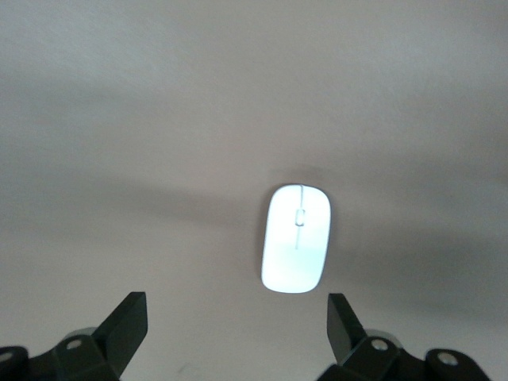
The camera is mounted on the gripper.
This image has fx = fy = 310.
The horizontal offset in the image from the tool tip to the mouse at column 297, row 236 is 1.9 in to the right.
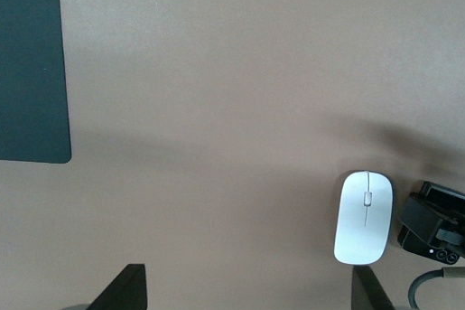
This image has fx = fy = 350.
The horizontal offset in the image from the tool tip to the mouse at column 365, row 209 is 4.4 in to the right.
